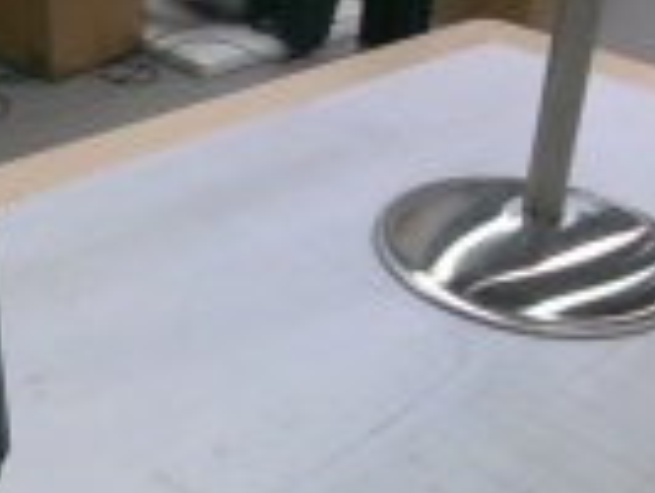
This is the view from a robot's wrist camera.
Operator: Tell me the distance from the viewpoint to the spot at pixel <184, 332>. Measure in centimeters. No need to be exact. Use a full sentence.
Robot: Relative to the camera, the spot at pixel <184, 332> sits at a depth of 43 cm.
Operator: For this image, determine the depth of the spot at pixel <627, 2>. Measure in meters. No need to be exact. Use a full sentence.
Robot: From where the picture was taken, the spot at pixel <627, 2> is about 3.31 m away.
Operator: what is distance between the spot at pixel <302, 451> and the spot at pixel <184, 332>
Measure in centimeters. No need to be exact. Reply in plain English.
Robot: Straight-line distance, the spot at pixel <302, 451> to the spot at pixel <184, 332>: 8 cm.
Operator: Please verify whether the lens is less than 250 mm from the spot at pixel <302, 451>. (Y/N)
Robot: N
